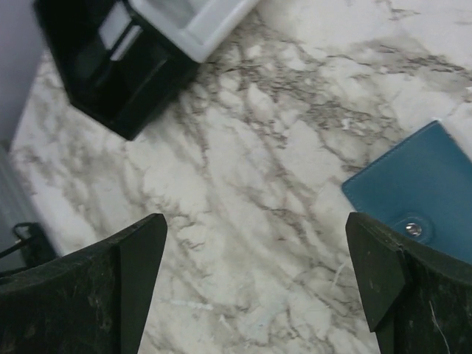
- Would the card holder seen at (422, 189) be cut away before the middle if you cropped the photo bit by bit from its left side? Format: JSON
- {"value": "no"}
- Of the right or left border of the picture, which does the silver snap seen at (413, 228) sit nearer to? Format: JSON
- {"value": "right"}
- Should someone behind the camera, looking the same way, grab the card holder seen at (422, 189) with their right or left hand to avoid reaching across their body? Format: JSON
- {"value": "right"}
